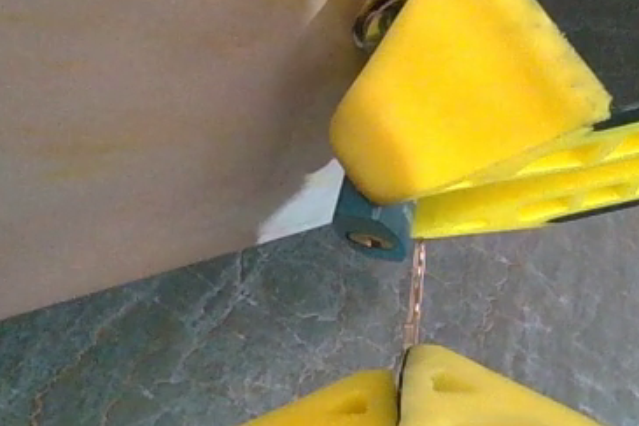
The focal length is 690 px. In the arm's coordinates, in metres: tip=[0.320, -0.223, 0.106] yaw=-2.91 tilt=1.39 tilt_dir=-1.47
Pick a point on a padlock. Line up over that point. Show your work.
Padlock: pixel (366, 223)
Spot straight below the gripper: below the picture
Gap right in the picture ~ -0.007 m
Gap up in the picture ~ 0.025 m
Picture right, in the arm's axes = (cos(yaw), sin(yaw)) = (cos(-2.91), sin(-2.91)) = (-0.973, -0.230)
Picture up, in the arm's axes = (-sin(yaw), cos(yaw)) = (0.230, -0.973)
Move = gap right * picture right + gap up * picture up = -0.007 * (-0.973, -0.230) + 0.025 * (0.230, -0.973) = (0.013, -0.023) m
Goal = tip + move = (0.320, -0.223) + (0.013, -0.023) = (0.333, -0.246) m
Length of the move = sqrt(0.013**2 + (-0.023)**2) = 0.026 m
Lined up before moving (within 0.02 m)? 0.026 >= 0.02, so no
